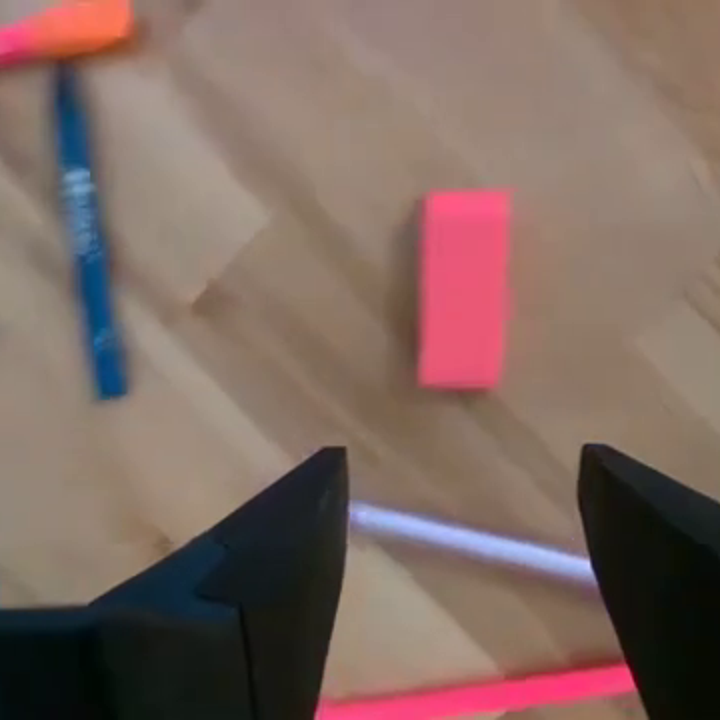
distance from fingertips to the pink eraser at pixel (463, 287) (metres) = 0.071
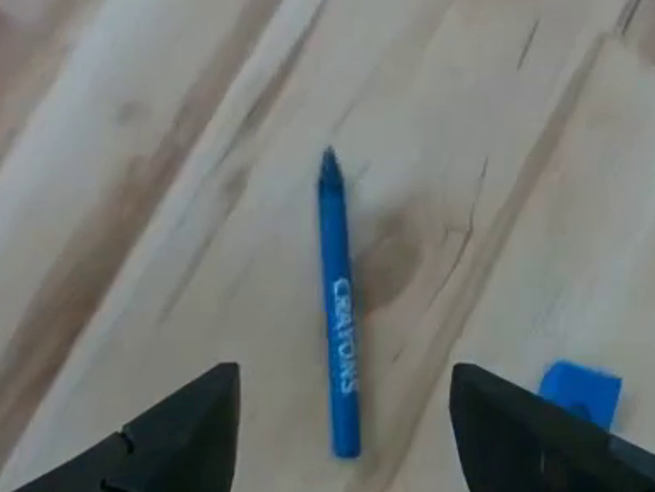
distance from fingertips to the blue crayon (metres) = 0.050
